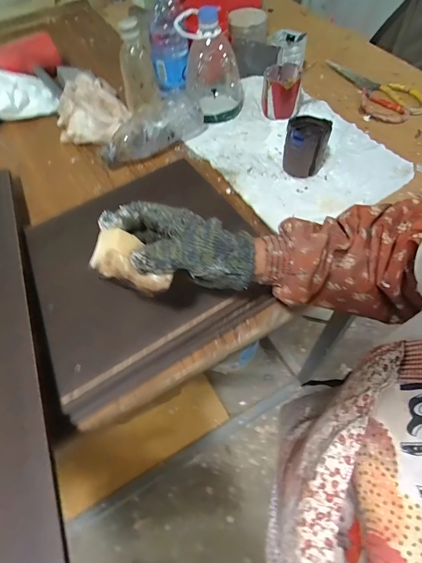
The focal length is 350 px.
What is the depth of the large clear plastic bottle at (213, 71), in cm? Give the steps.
Edges: (196, 8), (221, 122)
Physical size ≈ 20.2 cm
Size in the image = √((221 − 196)² + (122 − 8)²) = 117 px
Distance from the camera = focal length × physical size ÷ size in the image = 350 × 20.2 ÷ 117 = 60.4 cm
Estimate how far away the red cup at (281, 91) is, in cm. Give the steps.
Edges: (283, 63), (279, 120)
Physical size ≈ 10.3 cm
Size in the image = √((283 − 279)² + (120 − 63)²) = 57 px
Distance from the camera = focal length × physical size ÷ size in the image = 350 × 10.3 ÷ 57 = 63.2 cm
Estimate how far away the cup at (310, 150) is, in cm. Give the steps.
Edges: (311, 115), (297, 178)
Physical size ≈ 10.3 cm
Size in the image = √((311 − 297)² + (178 − 115)²) = 65 px
Distance from the camera = focal length × physical size ÷ size in the image = 350 × 10.3 ÷ 65 = 55.5 cm
